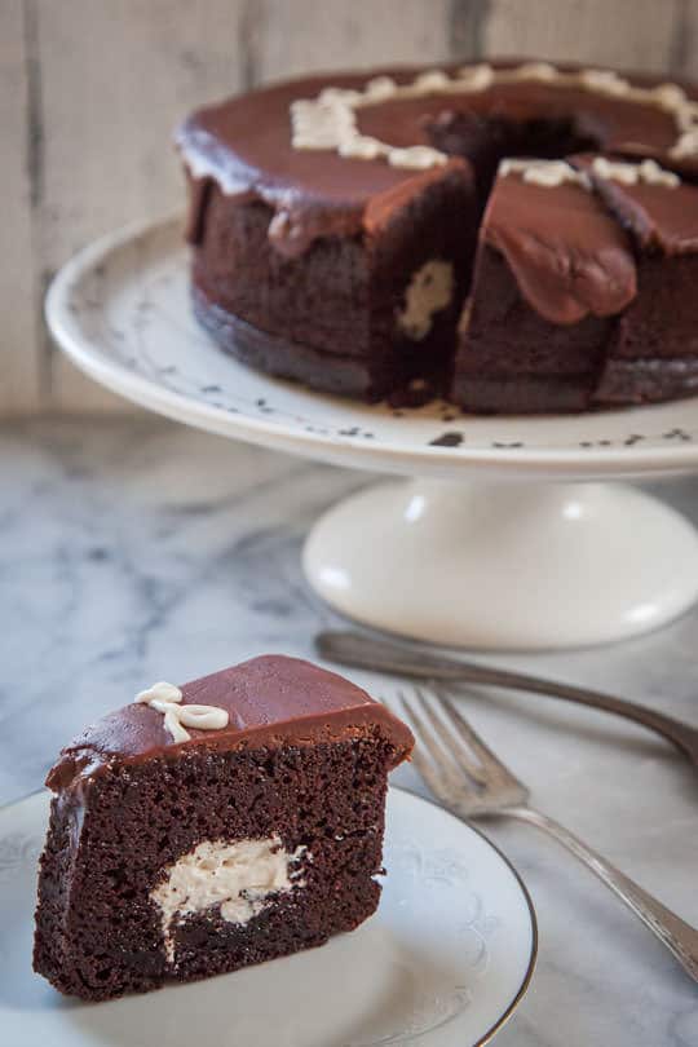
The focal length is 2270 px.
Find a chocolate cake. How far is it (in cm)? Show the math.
Pixel: (215, 829)
Endpoints: (34, 953), (385, 710)
Size in pixels = √((385 - 34)² + (953 - 710)²) = 427 px
Physical size ≈ 10.5 cm
Depth = focal length · physical size / size in pixels = 2270 · 10.5 / 427 = 55.8 cm
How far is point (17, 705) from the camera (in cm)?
68.2
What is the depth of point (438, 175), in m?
0.713
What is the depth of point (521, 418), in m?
0.699
